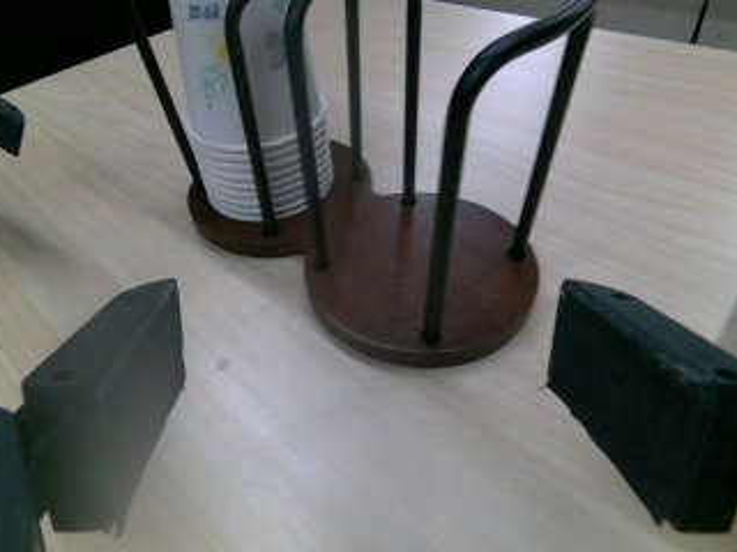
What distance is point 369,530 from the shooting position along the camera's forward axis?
0.535ft

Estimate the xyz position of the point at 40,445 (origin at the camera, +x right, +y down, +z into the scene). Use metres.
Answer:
(-0.042, 0.022, 0.060)

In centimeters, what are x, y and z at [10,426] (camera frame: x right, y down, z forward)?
(-4.4, 1.9, 5.7)

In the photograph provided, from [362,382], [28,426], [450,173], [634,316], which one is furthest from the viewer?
[362,382]

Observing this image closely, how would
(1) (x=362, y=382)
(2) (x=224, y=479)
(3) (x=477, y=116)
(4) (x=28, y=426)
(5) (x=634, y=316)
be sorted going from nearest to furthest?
(4) (x=28, y=426)
(5) (x=634, y=316)
(2) (x=224, y=479)
(1) (x=362, y=382)
(3) (x=477, y=116)

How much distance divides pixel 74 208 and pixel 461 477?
272 mm

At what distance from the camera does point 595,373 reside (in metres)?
0.090

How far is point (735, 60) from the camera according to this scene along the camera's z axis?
15.72 inches

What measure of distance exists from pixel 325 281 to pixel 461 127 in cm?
11.4

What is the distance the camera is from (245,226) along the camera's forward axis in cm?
25.9

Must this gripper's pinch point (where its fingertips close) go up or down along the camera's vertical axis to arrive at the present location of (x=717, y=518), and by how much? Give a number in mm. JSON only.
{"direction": "down", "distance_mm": 27}

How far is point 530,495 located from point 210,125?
0.655ft

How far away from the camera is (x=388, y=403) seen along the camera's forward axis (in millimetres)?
197

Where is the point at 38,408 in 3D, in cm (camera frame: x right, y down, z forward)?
(-4.2, 1.7, 6.0)

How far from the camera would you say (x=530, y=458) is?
18.0 centimetres

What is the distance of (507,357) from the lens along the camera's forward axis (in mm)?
211

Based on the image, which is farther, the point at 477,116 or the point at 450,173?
the point at 477,116

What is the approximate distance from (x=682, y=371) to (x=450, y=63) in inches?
15.84

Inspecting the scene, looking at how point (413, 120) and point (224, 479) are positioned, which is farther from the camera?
point (413, 120)

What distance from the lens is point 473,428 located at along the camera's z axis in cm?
18.8

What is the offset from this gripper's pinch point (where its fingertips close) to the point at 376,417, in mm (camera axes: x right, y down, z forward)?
(4, 48, 80)

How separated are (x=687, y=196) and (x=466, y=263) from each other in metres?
0.140

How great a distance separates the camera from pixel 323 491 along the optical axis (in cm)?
17.2

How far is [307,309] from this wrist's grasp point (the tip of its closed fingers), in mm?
123

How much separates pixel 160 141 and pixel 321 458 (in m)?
0.273

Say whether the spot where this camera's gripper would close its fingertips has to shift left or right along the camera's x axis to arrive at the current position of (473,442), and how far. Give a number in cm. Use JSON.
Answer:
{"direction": "right", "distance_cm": 3.9}

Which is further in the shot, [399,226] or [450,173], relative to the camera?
[399,226]
